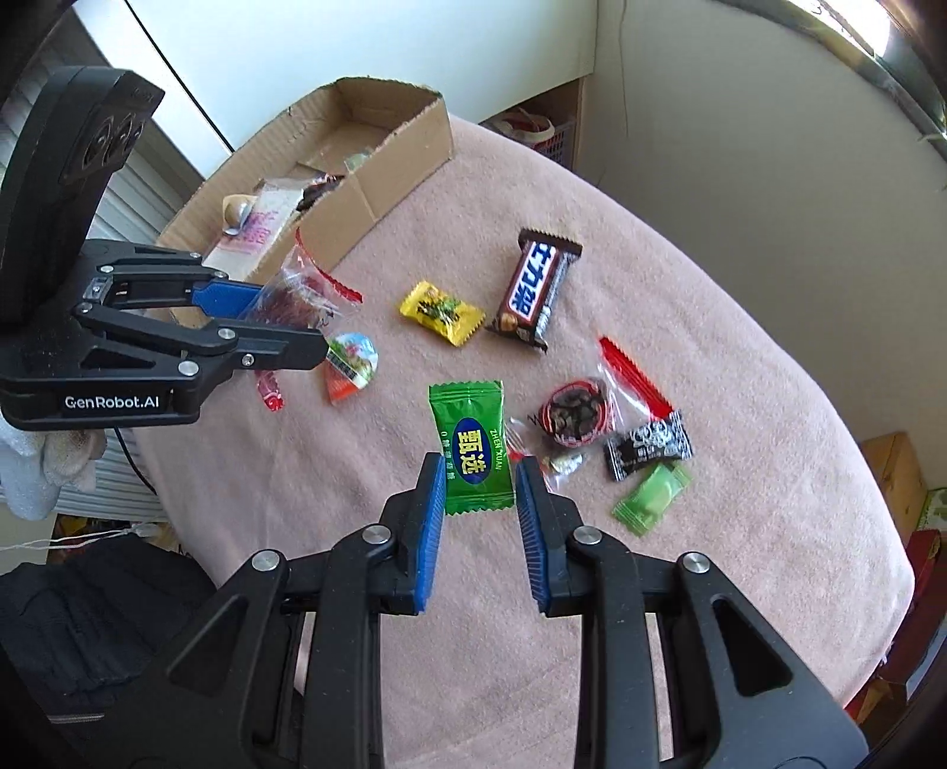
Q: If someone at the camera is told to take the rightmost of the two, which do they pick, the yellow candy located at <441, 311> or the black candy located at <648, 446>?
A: The black candy.
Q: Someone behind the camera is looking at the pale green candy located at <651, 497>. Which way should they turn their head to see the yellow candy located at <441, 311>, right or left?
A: Left.
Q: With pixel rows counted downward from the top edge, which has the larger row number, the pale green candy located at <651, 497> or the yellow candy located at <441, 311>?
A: The pale green candy.
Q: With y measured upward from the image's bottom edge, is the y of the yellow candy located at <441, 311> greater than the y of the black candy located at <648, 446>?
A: Yes.
